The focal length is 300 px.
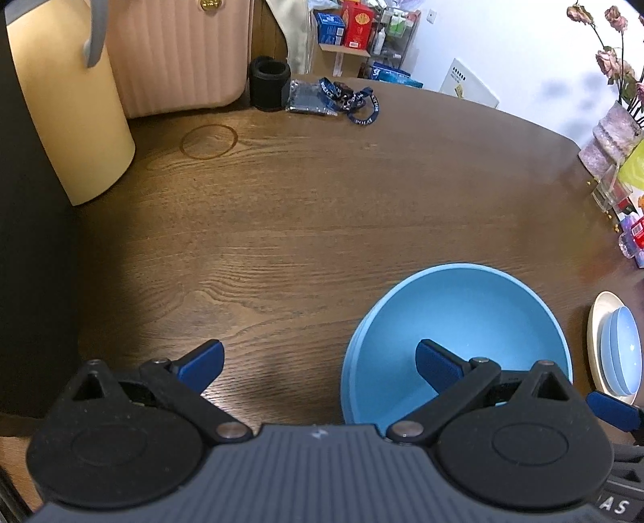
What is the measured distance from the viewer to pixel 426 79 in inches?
57.54

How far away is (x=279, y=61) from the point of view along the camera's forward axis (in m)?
0.36

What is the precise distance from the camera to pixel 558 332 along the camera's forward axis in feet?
0.47

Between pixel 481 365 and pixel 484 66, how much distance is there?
1482mm

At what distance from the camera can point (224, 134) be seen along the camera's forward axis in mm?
357

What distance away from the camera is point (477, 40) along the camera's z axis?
0.96 metres

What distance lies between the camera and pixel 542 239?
36.9 centimetres

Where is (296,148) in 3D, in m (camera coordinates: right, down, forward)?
(-0.031, -0.153, 0.361)

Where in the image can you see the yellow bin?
(69,105)

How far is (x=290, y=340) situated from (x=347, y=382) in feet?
0.36

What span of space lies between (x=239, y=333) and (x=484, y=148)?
1.627 feet

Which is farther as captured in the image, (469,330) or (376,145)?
(376,145)

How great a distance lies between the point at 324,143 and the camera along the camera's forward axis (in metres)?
0.37

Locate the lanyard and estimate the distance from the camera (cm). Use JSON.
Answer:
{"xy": [354, 101], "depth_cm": 40.9}

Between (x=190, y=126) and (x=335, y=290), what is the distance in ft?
0.99

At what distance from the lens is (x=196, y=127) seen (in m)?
0.36

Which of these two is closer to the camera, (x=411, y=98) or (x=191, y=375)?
(x=191, y=375)

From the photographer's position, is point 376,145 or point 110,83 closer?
point 110,83

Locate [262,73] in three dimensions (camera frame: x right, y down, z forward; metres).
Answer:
(-0.079, -0.266, 0.341)
